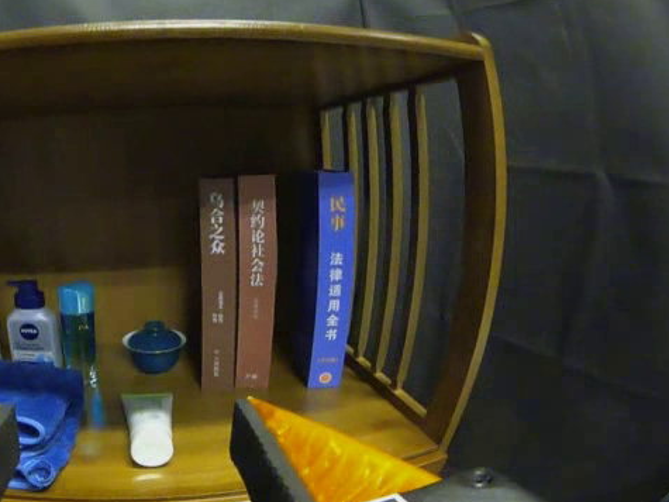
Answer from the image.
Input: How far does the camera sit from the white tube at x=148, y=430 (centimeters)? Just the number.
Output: 34.4
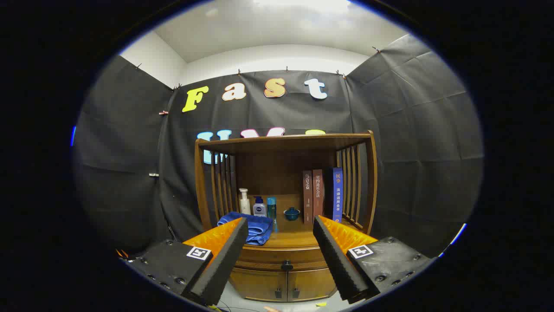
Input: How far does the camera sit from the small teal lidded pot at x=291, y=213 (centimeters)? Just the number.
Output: 57.8
